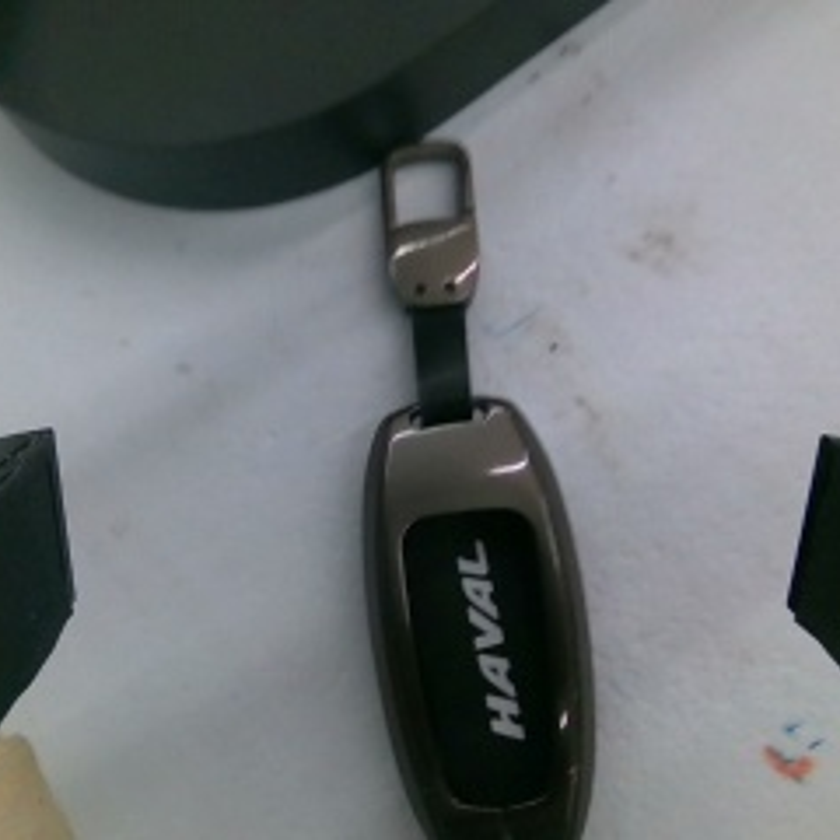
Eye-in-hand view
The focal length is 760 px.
Input: If detections are sorted by top-left-origin y in ascending order, which comes first, the key fob or the metal clip?
Output: the metal clip
Input: If the photo were rotated 90 degrees clockwise, which would be further right: the metal clip or the key fob?
Output: the metal clip
